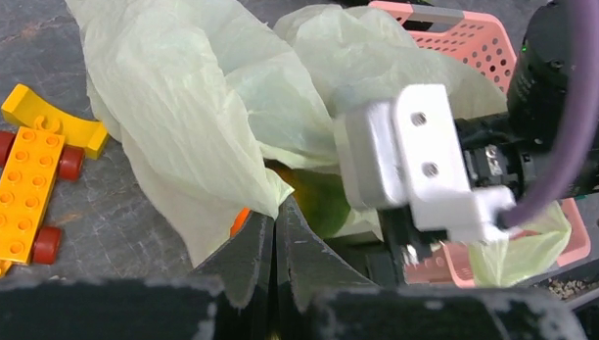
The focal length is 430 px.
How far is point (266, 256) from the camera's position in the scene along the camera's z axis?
0.093 m

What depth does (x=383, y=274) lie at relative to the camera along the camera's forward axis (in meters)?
0.211

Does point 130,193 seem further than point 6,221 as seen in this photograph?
Yes

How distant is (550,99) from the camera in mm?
186

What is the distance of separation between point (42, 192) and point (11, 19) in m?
0.166

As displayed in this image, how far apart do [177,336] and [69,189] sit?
1.126 feet

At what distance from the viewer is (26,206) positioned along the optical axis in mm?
287

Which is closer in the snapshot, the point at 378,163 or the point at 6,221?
the point at 378,163

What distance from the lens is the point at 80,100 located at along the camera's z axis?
0.352m

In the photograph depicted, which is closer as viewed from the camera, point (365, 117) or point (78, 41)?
point (365, 117)

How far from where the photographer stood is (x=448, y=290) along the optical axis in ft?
0.112

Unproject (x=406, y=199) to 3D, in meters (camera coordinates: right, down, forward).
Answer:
(0.039, 0.011, 0.158)

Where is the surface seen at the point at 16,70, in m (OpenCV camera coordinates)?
(-0.235, -0.083, 0.336)

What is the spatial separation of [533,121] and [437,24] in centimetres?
34.2

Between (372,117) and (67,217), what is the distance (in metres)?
0.269

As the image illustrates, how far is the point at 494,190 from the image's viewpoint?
14.5 cm

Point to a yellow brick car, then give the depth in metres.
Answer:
(26,180), 0.296 metres

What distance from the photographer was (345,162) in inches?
6.81
